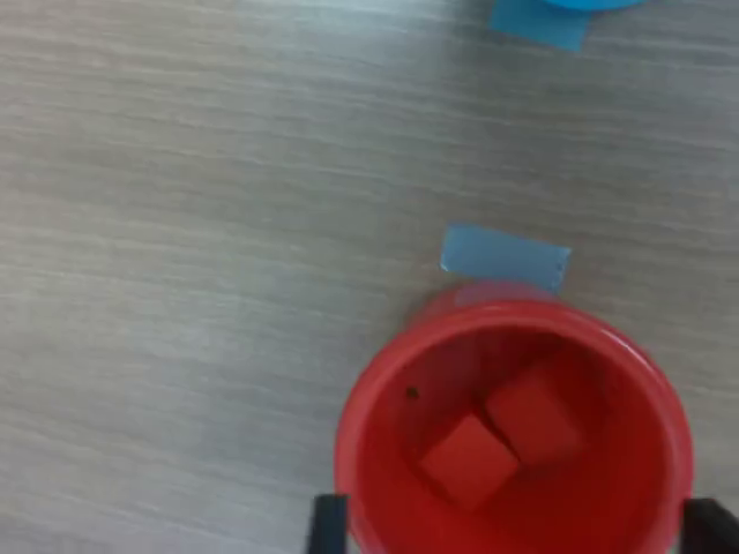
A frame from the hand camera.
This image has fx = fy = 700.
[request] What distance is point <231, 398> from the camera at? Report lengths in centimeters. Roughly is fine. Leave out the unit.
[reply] 28
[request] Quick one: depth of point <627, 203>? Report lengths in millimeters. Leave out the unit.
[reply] 246
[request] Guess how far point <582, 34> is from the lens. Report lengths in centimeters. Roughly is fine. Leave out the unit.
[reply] 24
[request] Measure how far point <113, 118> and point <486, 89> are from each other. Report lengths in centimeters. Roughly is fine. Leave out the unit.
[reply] 13
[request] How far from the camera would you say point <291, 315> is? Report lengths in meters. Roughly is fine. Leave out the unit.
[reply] 0.27
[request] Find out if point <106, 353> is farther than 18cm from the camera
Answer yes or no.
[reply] yes
